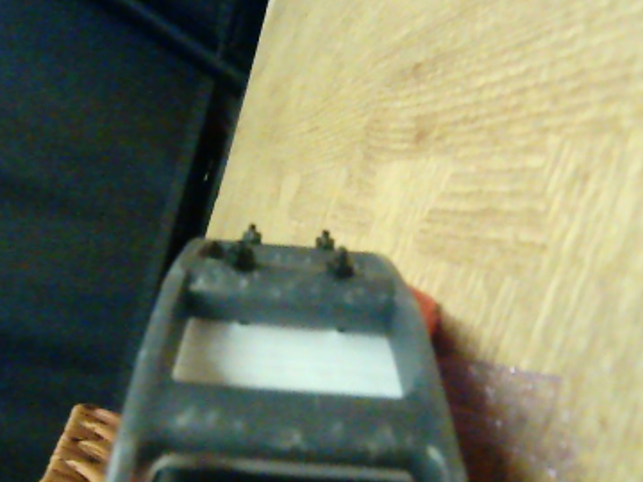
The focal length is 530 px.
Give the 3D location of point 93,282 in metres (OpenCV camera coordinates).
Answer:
(-0.329, 0.058, 0.679)

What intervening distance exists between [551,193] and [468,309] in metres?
0.023

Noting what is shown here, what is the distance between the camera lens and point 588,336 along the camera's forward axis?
68mm

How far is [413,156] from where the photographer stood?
130 millimetres

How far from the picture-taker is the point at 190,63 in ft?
2.394

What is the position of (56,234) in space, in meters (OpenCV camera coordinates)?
(-0.371, -0.010, 0.657)

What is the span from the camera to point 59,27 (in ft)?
2.136

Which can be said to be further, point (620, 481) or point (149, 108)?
point (149, 108)

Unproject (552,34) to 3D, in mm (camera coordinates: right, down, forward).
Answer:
(40, -37, 97)

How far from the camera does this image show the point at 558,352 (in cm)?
7.2

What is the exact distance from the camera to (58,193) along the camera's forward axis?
65.8 centimetres

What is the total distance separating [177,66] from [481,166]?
0.710 metres

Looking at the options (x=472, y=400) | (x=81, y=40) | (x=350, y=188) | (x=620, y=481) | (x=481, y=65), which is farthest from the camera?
(x=81, y=40)

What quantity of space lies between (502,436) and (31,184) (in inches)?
28.12

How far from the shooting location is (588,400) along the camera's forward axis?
0.065 metres

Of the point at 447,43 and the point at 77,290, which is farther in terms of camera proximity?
the point at 77,290

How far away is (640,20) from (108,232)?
2.317ft

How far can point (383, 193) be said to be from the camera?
140mm

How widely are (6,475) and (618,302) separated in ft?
2.541

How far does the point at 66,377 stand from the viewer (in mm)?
658

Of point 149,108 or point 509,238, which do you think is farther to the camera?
point 149,108

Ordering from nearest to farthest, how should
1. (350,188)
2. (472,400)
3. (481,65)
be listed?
(472,400), (481,65), (350,188)
